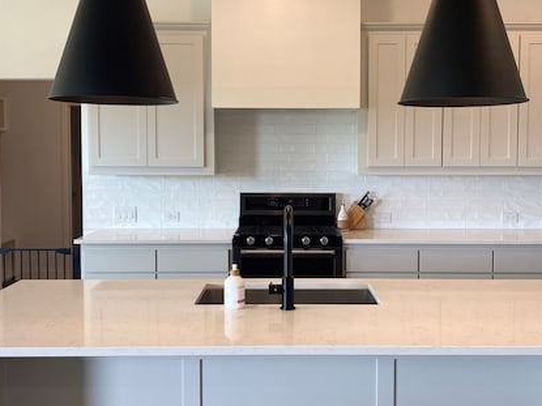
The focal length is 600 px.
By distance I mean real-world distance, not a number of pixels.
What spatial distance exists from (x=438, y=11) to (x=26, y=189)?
5590 mm

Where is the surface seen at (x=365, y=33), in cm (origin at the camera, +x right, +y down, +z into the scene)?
(65, -118, 408)

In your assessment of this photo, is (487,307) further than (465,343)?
Yes

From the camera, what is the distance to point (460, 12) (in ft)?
6.47

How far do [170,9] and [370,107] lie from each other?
5.41 feet

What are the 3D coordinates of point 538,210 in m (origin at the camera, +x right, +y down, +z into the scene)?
(2.04, 0.06, 4.47)

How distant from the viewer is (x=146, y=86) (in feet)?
6.66

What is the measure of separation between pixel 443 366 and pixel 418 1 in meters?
3.13

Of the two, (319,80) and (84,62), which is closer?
(84,62)

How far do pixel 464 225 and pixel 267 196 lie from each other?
1.52 metres

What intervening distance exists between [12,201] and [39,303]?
4588 millimetres

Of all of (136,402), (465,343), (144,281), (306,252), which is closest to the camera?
(465,343)

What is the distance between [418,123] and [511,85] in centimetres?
219

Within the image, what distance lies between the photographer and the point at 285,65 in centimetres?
399

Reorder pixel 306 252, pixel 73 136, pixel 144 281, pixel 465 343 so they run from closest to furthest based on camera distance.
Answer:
pixel 465 343 < pixel 144 281 < pixel 306 252 < pixel 73 136

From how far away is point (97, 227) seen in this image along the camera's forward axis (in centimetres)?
458

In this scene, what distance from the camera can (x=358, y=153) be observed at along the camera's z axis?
421 cm

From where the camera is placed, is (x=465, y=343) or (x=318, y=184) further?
(x=318, y=184)

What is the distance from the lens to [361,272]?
3914mm

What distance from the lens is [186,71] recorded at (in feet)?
13.5

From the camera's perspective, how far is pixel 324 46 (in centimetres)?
397

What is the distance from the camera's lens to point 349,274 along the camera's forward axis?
12.8 feet

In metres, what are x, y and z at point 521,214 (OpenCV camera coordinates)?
(1.91, 0.09, 4.48)
